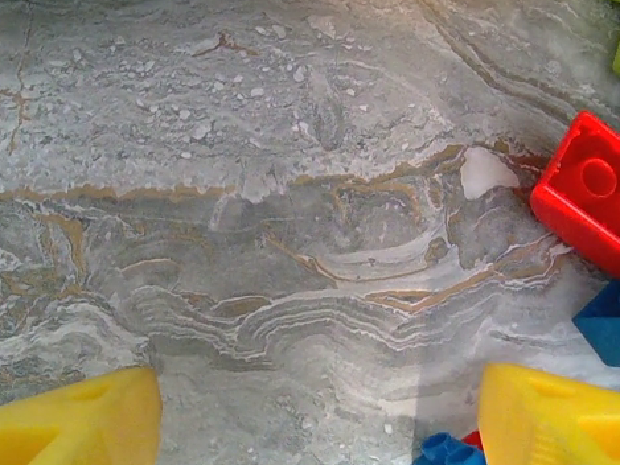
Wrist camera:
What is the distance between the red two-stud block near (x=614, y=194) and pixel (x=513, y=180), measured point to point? 31 mm.
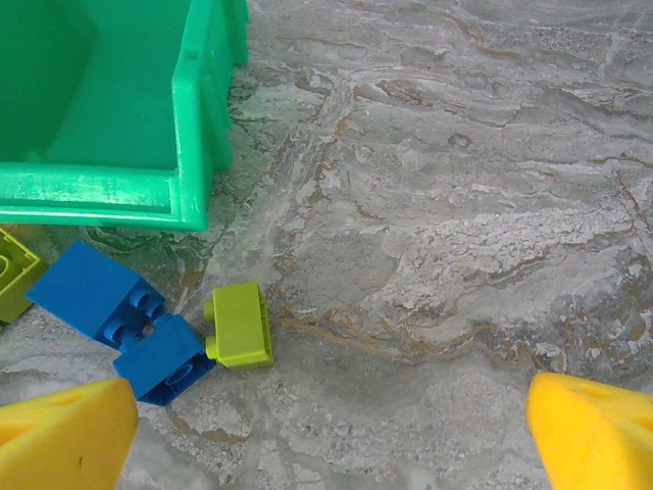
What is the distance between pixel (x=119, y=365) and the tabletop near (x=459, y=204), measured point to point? 189 mm.
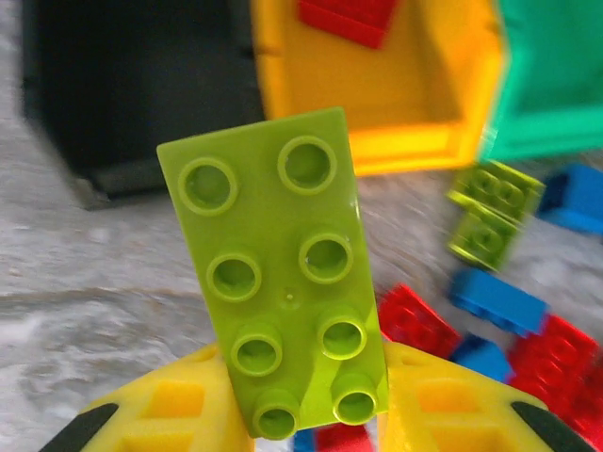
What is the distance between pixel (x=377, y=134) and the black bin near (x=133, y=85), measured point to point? 177 mm.
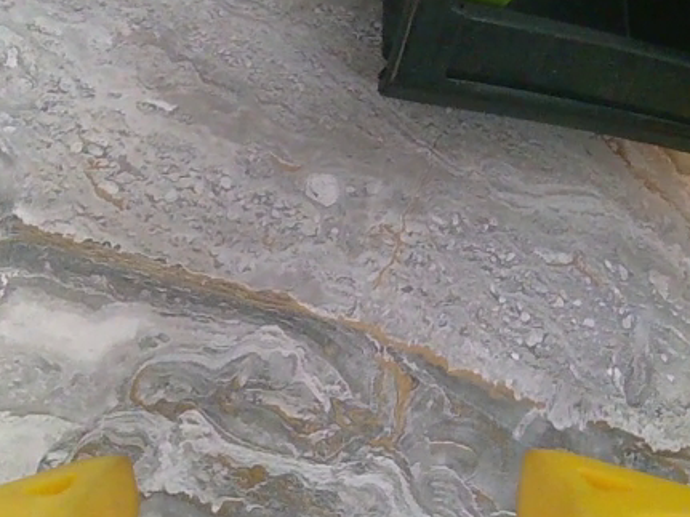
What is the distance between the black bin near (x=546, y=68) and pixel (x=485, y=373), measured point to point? 92 mm.
